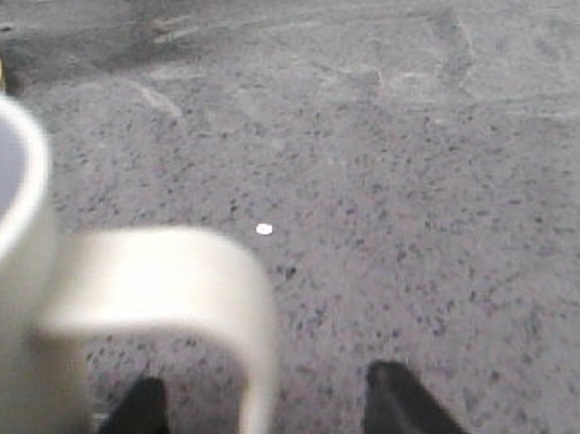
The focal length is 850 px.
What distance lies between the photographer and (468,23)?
39.5 centimetres

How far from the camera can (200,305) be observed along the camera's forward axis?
91 mm

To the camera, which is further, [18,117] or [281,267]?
[281,267]

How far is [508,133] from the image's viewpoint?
12.00 inches

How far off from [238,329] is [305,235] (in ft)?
0.542

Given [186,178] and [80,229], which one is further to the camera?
[186,178]

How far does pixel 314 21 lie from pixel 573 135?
5.96 inches

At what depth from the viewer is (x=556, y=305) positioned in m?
0.224

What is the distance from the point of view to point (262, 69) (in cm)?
36.2

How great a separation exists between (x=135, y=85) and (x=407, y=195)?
14.0cm

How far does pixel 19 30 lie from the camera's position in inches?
16.39

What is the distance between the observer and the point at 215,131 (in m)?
0.316

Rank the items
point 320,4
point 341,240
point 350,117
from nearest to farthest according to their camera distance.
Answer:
point 341,240
point 350,117
point 320,4

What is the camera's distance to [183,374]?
0.679ft

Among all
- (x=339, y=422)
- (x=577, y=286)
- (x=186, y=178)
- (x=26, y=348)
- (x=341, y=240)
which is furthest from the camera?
(x=186, y=178)

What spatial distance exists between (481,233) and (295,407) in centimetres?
8.8

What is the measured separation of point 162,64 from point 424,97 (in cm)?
11.7

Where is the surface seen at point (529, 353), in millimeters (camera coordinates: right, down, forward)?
(58, 33, 210)

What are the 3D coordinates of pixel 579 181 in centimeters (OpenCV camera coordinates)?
(9.2, -1.1, 27.5)

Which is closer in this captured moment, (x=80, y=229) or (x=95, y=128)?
(x=80, y=229)

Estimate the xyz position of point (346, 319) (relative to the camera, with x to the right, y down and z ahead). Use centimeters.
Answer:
(1.5, 2.7, 22.2)

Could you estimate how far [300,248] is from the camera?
0.819 feet

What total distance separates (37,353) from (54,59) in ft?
1.030
